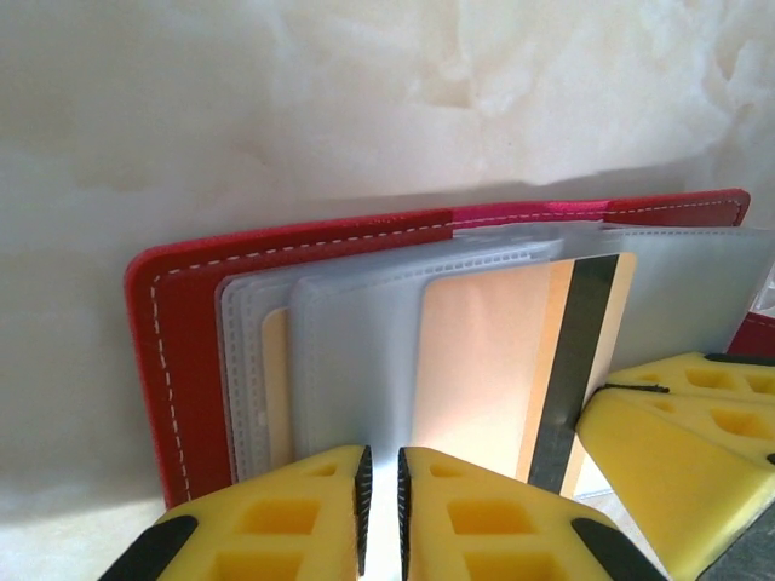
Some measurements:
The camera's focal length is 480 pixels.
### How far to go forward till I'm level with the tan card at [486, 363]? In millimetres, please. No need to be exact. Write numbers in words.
fourteen millimetres

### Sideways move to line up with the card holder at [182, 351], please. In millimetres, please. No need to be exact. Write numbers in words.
thirty millimetres left

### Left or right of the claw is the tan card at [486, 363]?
right

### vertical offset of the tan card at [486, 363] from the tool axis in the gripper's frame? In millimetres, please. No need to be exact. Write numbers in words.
fifteen millimetres up

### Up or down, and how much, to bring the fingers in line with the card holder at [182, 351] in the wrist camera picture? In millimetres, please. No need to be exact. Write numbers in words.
thirty-three millimetres up

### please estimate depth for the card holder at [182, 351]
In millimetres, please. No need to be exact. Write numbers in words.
seventy-two millimetres

